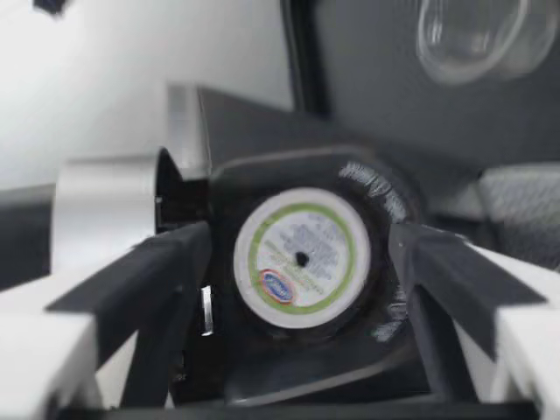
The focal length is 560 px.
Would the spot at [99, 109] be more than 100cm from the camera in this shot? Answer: no
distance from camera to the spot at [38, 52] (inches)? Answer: 27.8in
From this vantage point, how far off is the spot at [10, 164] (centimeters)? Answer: 67.5cm
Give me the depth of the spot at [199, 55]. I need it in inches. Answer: 27.6in
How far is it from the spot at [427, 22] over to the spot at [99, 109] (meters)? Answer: 0.439m
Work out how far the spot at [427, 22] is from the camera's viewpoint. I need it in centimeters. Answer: 41.3cm
